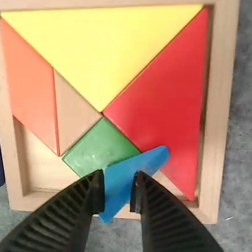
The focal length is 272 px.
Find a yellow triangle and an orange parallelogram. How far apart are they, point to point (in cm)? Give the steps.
Yellow triangle: at (101, 45), depth ~ 14.2 cm
Orange parallelogram: at (27, 88), depth ~ 15.4 cm
Offset in the image plane ~ 4.7 cm
Depth offset = 15.4 - 14.2 = 1.2 cm
Total distance = sqrt(offset in the image plane**2 + depth offset**2) = sqrt(4.7**2 + 1.2**2) = 4.9 cm
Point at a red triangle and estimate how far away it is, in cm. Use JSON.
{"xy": [170, 109], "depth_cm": 14.5}
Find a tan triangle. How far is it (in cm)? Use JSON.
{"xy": [74, 109], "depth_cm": 15.4}
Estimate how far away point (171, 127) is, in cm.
14.8
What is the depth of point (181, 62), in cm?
13.7
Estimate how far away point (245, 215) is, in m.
0.16
